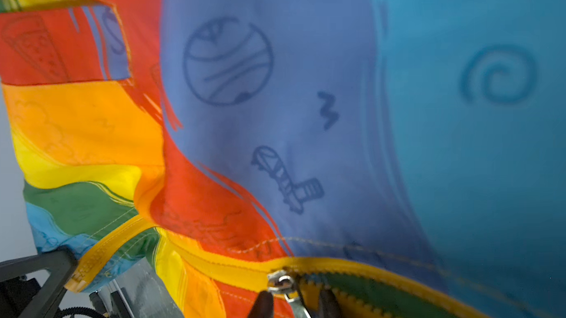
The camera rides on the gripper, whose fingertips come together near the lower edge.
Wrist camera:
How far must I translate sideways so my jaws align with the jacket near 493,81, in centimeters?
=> Measured left/right from the fingertips, the jacket near 493,81 sits 3.3 centimeters right.
